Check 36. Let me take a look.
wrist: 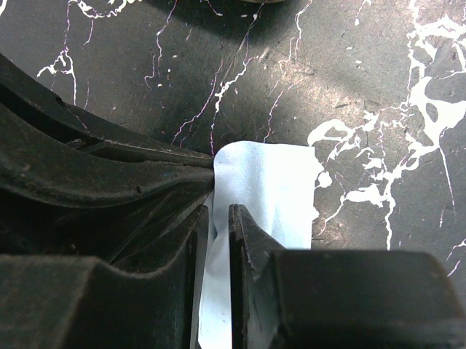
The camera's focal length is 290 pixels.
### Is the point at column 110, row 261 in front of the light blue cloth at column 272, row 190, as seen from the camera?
Yes

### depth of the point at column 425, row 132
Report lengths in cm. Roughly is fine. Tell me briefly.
Somewhere near 14 cm.

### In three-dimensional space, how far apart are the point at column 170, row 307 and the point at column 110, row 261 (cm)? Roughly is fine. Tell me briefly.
Somewhere around 5 cm.

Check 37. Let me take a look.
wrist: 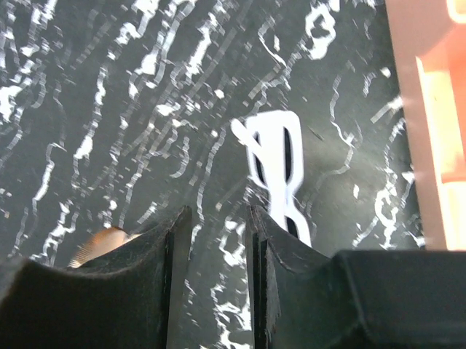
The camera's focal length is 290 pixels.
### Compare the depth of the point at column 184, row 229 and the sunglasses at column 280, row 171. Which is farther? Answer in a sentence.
The sunglasses at column 280, row 171, it's more distant.

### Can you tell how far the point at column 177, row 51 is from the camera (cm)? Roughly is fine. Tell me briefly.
Approximately 27 cm.

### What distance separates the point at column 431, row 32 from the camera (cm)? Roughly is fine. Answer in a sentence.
That's 16 cm.

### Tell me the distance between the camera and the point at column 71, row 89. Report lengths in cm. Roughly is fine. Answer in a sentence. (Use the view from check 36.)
It's 16 cm away.

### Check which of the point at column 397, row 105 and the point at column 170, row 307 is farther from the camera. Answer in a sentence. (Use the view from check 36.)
The point at column 397, row 105 is further.

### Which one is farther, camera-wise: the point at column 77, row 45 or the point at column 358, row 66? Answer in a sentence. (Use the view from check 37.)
It would be the point at column 77, row 45.

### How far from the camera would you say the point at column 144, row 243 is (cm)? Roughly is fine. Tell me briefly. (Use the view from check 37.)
Close to 9 cm.

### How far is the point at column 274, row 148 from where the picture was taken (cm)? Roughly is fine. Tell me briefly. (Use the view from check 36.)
Estimated at 15 cm.

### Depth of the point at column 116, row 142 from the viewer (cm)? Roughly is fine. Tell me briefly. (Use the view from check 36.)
About 10 cm from the camera.

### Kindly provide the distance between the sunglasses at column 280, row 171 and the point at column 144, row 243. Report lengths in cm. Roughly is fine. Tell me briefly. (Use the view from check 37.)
approx 17 cm

